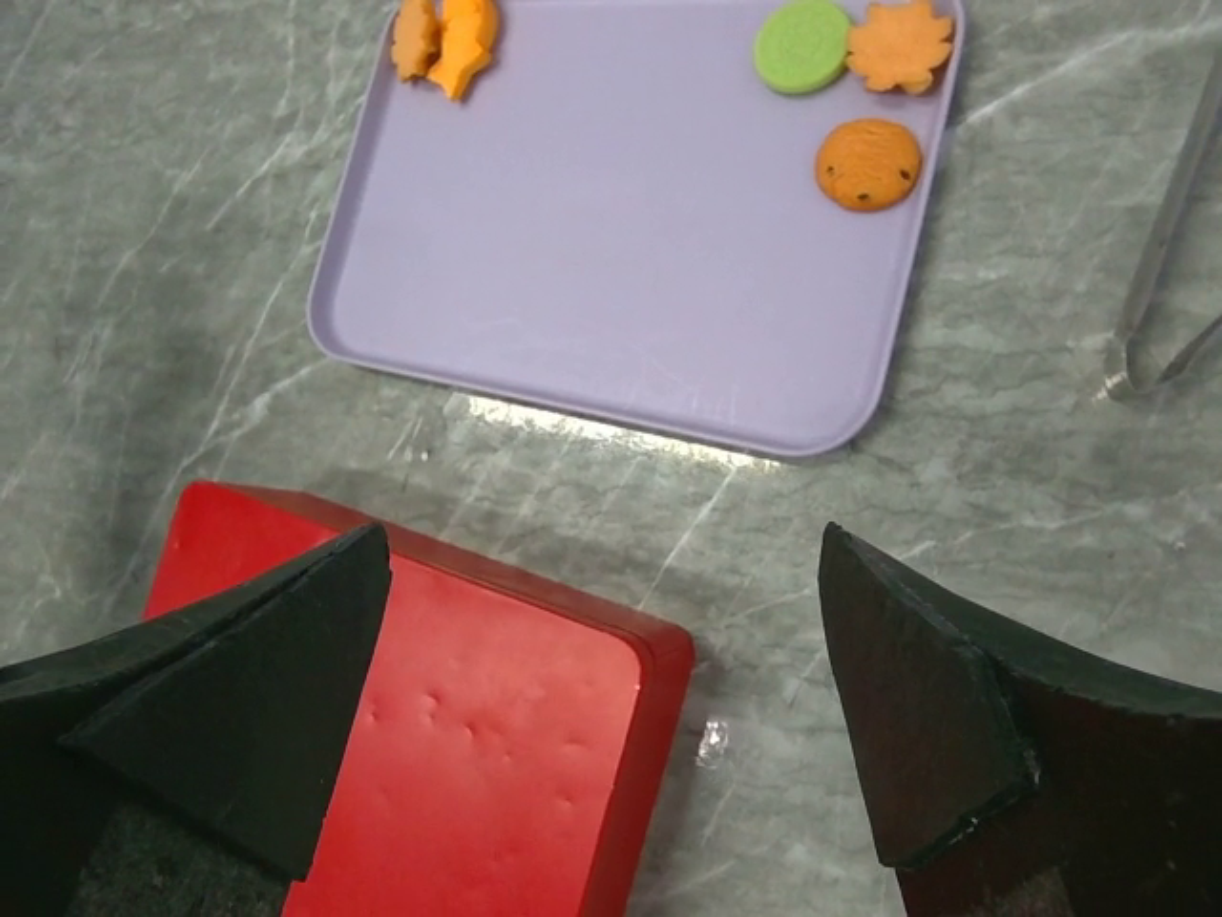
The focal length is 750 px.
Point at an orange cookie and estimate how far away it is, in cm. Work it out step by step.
Pixel: (867, 163)
Endpoints: (816, 165), (921, 165)
Size in the image = 921 - 816 = 105 px
Physical size ≈ 4.3 cm
Distance = focal length × physical size / size in the image = 750 × 4.3 / 105 = 30.7 cm
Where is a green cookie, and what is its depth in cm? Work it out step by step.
Pixel: (804, 37)
Endpoints: (755, 46), (846, 46)
Size in the image = 846 - 755 = 91 px
Physical size ≈ 4.1 cm
Distance = focal length × physical size / size in the image = 750 × 4.1 / 91 = 33.8 cm
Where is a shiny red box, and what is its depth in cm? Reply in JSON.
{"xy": [516, 725], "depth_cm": 27.8}
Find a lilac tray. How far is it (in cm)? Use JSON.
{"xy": [604, 239], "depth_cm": 36.8}
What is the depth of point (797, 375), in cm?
32.5
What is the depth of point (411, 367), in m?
0.398
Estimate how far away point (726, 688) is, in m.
0.320
